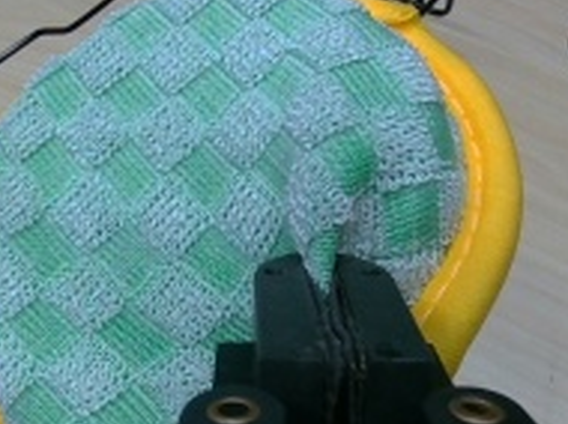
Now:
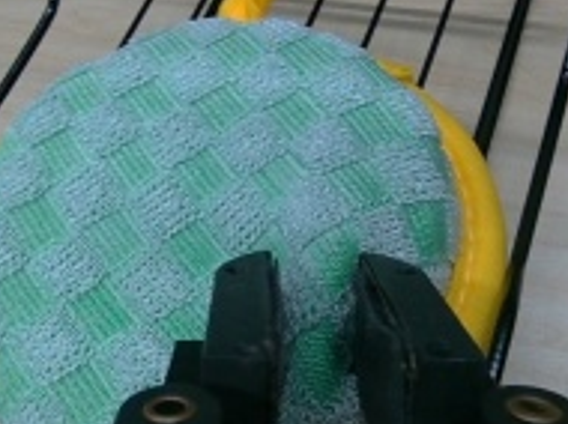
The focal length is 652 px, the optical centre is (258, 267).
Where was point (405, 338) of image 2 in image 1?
on the gripper
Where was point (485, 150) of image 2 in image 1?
hidden
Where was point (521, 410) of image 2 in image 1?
on the gripper
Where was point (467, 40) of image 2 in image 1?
hidden
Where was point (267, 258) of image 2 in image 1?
moved
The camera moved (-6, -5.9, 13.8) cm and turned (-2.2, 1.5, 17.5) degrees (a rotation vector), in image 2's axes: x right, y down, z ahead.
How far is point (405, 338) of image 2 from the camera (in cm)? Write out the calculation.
Same point in image 1: it moves with the camera, so can't triangulate
Estimated depth ≈ 7.8 cm
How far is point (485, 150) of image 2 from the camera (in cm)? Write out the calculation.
Same point in image 1: hidden, so can't triangulate
Estimated depth ≈ 19.0 cm
